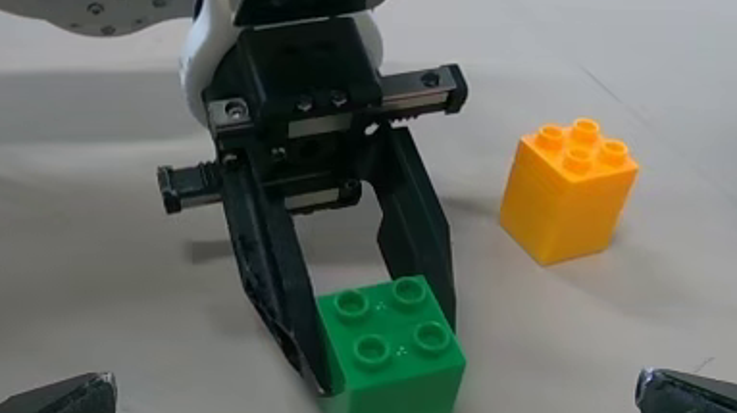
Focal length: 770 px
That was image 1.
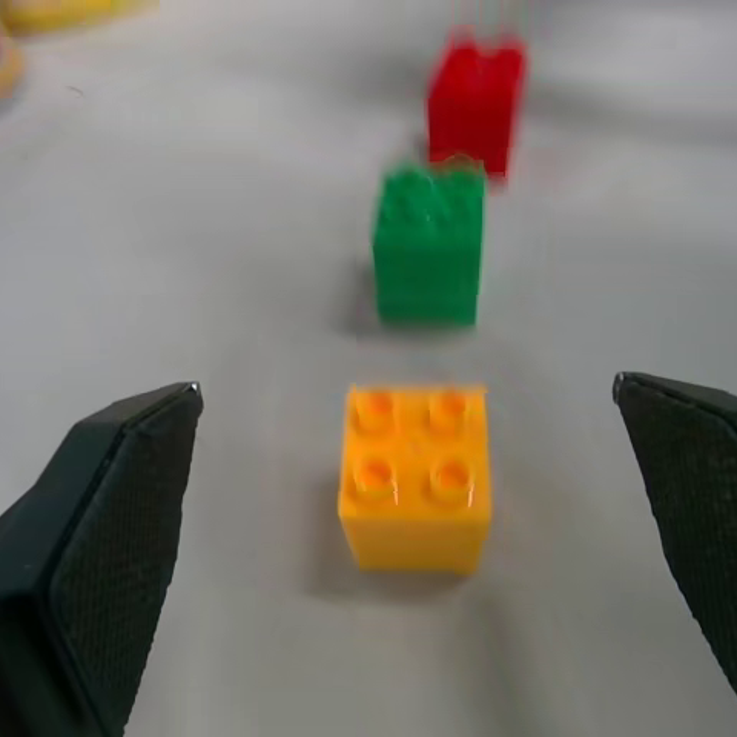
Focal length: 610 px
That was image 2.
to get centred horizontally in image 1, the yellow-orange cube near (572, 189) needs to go left.
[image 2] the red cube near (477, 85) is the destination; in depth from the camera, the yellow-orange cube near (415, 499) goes farther
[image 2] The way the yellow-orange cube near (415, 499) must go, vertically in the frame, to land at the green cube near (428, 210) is up.
